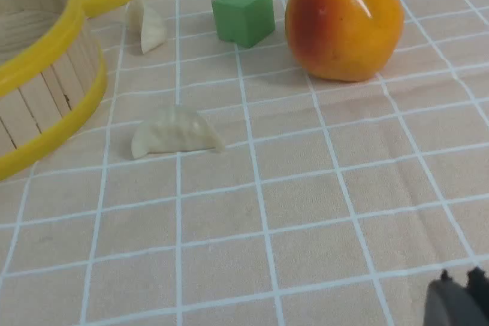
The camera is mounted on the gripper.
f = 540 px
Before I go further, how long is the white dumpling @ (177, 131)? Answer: 5.4 cm
